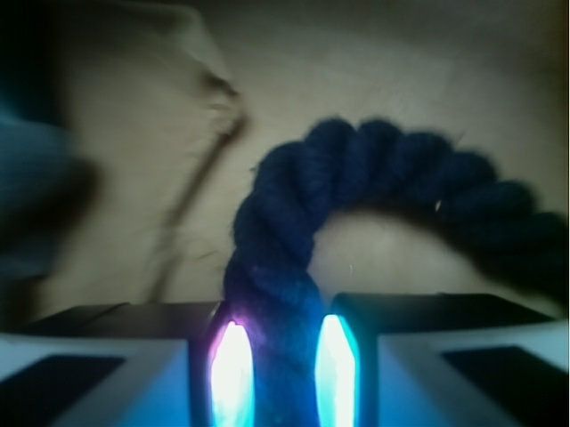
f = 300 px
Calculate the distance from the spot at (x=150, y=15) to the spot at (x=298, y=35). (in millimeters) Number only.
=> 47
I'd like the distance from the camera to the spot at (x=192, y=120). (in millimeters) Number only.
=> 90
How far is it from the spot at (x=192, y=120) over to the spot at (x=373, y=91), in millimeters? Number only.
=> 57
How far back from the lens is the spot at (x=150, y=15), in millimeters? Number only.
=> 87
